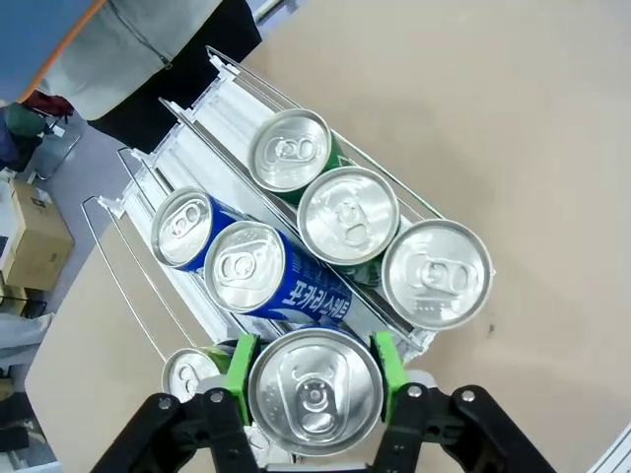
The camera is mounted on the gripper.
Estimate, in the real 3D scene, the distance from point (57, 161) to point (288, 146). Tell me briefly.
roughly 255.9 centimetres
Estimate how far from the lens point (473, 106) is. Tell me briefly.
30.8 centimetres or so.
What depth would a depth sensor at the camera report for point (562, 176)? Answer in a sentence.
It's about 27.0 centimetres away.
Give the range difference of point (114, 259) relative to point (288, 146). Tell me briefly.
By about 21.5 centimetres.
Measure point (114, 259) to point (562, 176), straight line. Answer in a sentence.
My estimate is 51.7 centimetres.
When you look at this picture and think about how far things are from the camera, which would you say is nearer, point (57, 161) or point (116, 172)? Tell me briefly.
Should be point (116, 172).
